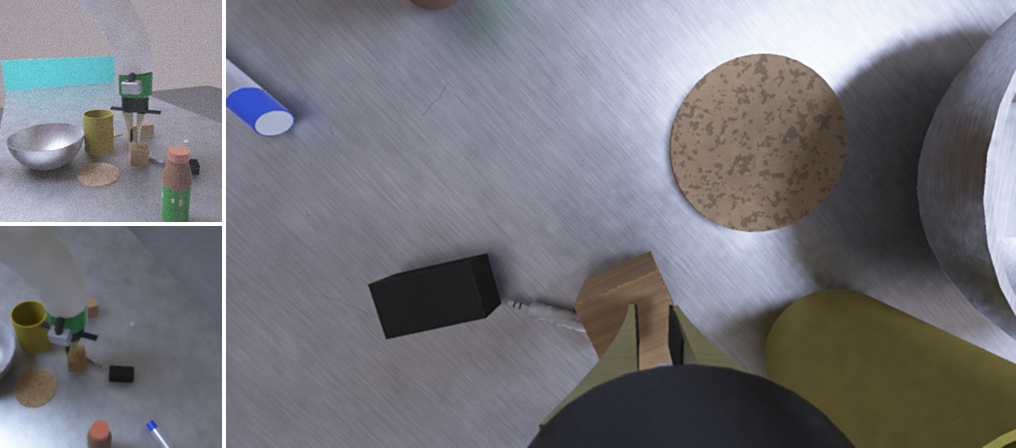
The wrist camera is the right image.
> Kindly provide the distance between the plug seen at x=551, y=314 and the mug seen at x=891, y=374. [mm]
152
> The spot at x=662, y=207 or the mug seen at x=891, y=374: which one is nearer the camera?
mug seen at x=891, y=374
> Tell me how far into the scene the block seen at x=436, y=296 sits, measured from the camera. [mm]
167
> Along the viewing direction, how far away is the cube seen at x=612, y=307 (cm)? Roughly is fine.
15
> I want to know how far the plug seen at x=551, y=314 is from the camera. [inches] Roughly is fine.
7
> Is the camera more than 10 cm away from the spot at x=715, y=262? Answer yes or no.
yes
